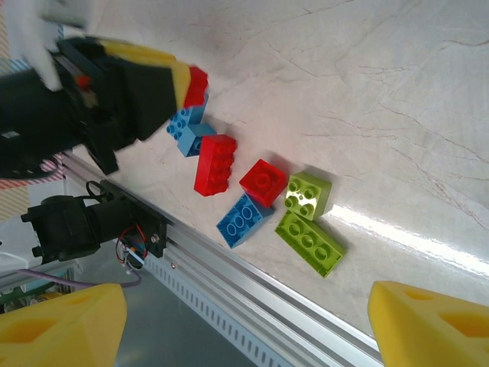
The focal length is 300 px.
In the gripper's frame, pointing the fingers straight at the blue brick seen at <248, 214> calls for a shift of 5 millimetres to the right and 91 millimetres down.
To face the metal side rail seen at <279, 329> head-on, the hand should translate 40 millimetres to the right and 219 millimetres down.
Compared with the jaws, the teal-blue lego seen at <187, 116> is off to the left.
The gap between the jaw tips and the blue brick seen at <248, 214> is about 215 millimetres.
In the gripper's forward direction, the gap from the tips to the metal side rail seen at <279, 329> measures 160 millimetres.
